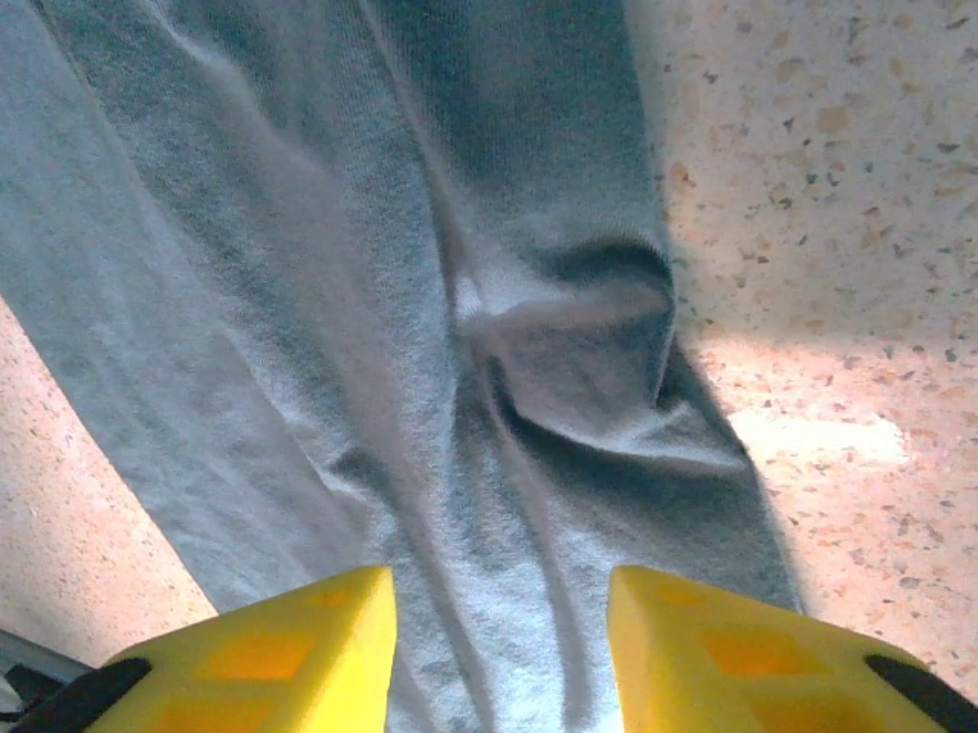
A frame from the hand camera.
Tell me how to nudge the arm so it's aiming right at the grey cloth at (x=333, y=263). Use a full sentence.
The end effector points straight at the grey cloth at (x=333, y=263) after shifting 0.040 meters left and 0.032 meters up.

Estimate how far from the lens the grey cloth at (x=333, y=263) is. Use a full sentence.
The grey cloth at (x=333, y=263) is at a depth of 0.145 meters.

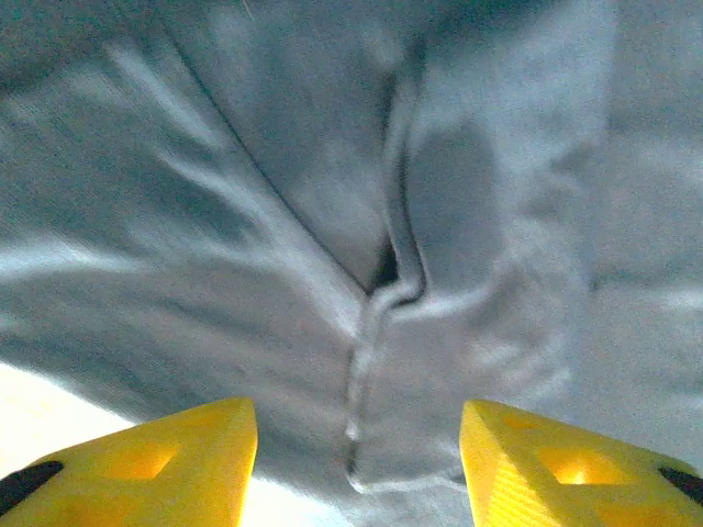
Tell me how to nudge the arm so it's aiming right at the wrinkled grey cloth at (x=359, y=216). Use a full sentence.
The end effector points straight at the wrinkled grey cloth at (x=359, y=216) after shifting 0.000 meters right and 0.024 meters up.

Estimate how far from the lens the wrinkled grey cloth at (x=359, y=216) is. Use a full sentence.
The wrinkled grey cloth at (x=359, y=216) is at a depth of 0.137 meters.

